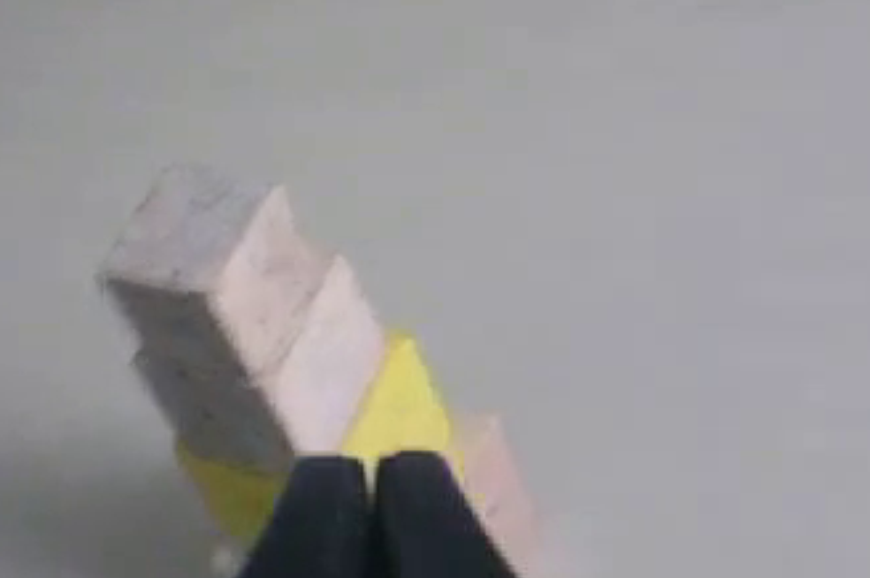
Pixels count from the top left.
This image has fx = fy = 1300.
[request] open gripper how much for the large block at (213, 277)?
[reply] Side to side, the width of the large block at (213, 277) is about 2 in.
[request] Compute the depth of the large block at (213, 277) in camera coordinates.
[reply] Seen from the camera, the large block at (213, 277) lies at a depth of 13 in.
